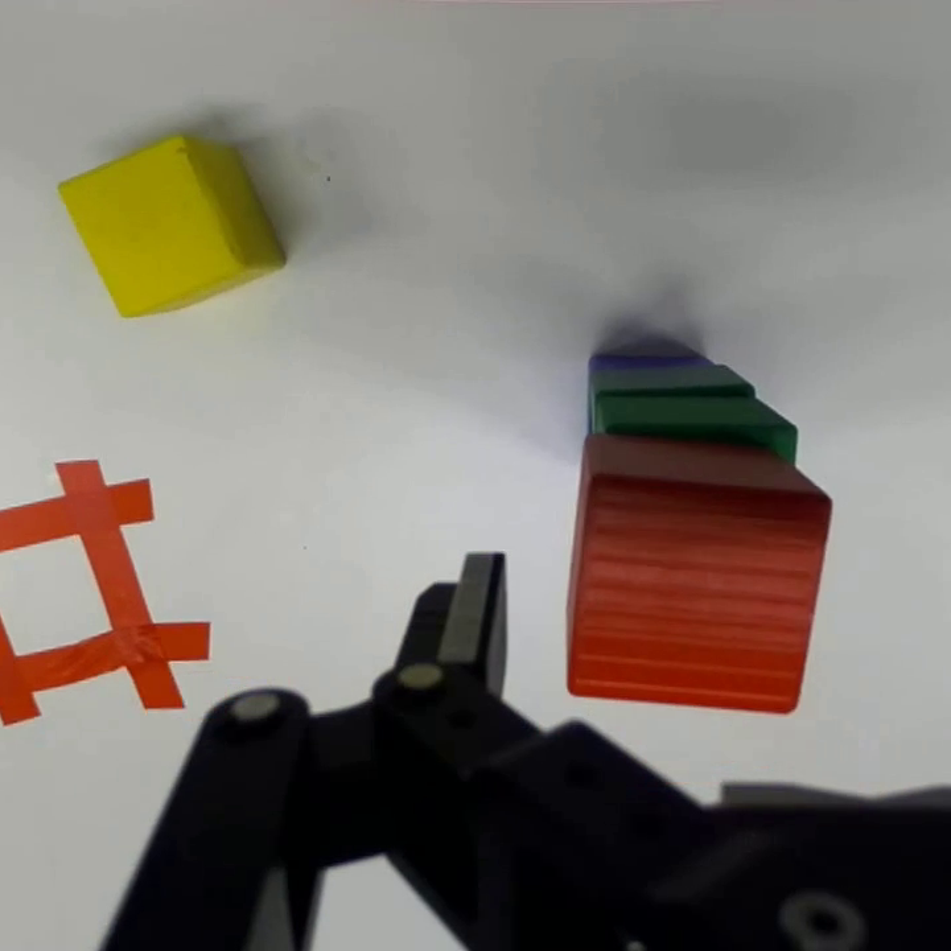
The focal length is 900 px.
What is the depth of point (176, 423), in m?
0.38
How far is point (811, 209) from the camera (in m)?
0.36
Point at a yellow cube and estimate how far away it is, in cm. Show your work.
Pixel: (169, 219)
Opposite edges: (91, 258), (252, 191)
Apparent size = sqrt((252 - 91)^2 + (258 - 191)^2) = 174 px
Real size: about 6.2 cm
Distance from the camera = focal length * real size / apparent size = 900 * 6.2 / 174 = 32.1 cm
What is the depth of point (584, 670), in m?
0.19
